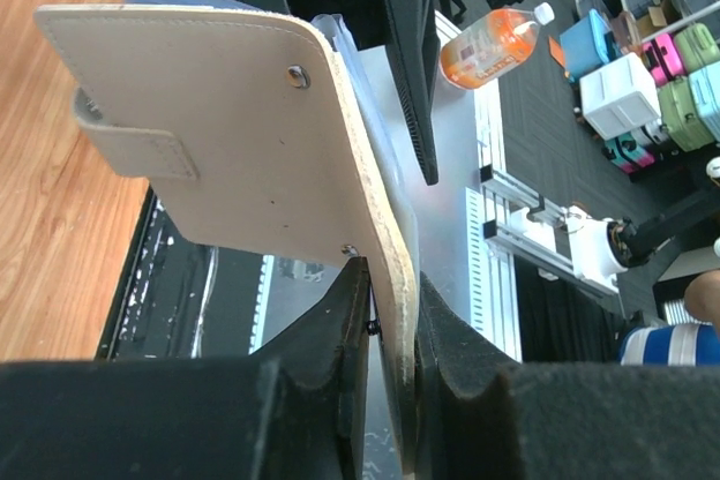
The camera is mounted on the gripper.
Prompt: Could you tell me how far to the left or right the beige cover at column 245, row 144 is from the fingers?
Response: With respect to the gripper tips, the lateral displacement of the beige cover at column 245, row 144 is 1.5 inches left.

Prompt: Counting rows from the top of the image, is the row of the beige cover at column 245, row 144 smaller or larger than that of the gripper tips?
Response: The row number is smaller for the beige cover at column 245, row 144.

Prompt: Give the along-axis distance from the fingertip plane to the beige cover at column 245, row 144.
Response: Ignoring sideways offset, the beige cover at column 245, row 144 is ahead of the fingertips along the gripper's axis by 0.6 inches.

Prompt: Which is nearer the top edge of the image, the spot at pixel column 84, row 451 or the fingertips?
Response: The fingertips are nearer the top of the image than the spot at pixel column 84, row 451.

